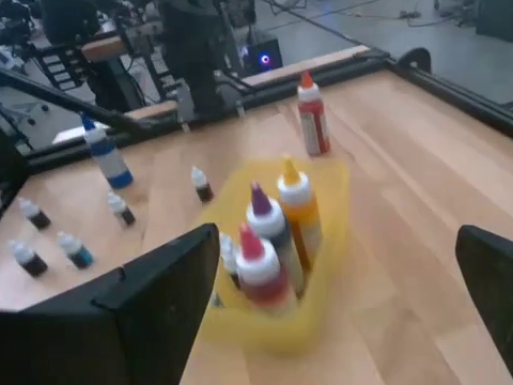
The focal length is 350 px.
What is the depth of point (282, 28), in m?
3.781
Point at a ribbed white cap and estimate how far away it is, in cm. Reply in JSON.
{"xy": [294, 194], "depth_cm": 28.3}
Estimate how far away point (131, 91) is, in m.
1.823
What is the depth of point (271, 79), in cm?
73.3
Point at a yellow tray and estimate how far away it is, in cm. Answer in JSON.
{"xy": [284, 335], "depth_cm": 26.1}
